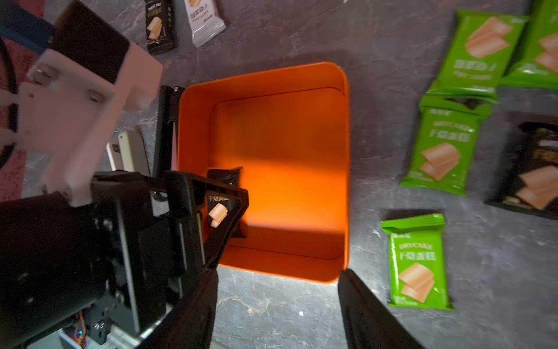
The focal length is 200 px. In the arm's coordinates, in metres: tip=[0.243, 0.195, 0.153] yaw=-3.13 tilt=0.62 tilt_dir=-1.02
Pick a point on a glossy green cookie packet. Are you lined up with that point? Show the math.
Glossy green cookie packet: pixel (450, 124)
Going straight down, the gripper lands at: (318, 225)
Error right in the image ≈ 0.122 m
Error up in the image ≈ 0.097 m
Image right, in the arm's axes = (cos(yaw), sin(yaw)) = (cos(-3.13), sin(-3.13)) = (-1.000, -0.012)
Image up, in the arm's axes = (-sin(yaw), cos(yaw)) = (0.012, -1.000)
Move = error right * image right + error up * image up = 0.122 * (-1.000, -0.012) + 0.097 * (0.012, -1.000) = (-0.121, -0.098) m
Target = tip + move = (0.243, 0.195) + (-0.121, -0.098) = (0.122, 0.097) m
Length of the move = sqrt((-0.121)^2 + (-0.098)^2) = 0.156 m
Lined up (within 0.02 m)? 0.156 >= 0.02, so no
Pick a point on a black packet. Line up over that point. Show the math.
Black packet: pixel (159, 28)
Going straight down, the gripper lands at: (318, 225)
Error right in the image ≈ -0.236 m
Error up in the image ≈ 0.265 m
Image right, in the arm's axes = (cos(yaw), sin(yaw)) = (cos(-3.13), sin(-3.13)) = (-1.000, -0.012)
Image up, in the arm's axes = (-sin(yaw), cos(yaw)) = (0.012, -1.000)
Move = error right * image right + error up * image up = -0.236 * (-1.000, -0.012) + 0.265 * (0.012, -1.000) = (0.239, -0.262) m
Target = tip + move = (0.243, 0.195) + (0.239, -0.262) = (0.482, -0.067) m
Length of the move = sqrt(0.239^2 + (-0.262)^2) = 0.355 m
Lined up to begin with (within 0.02 m)? 0.355 >= 0.02, so no
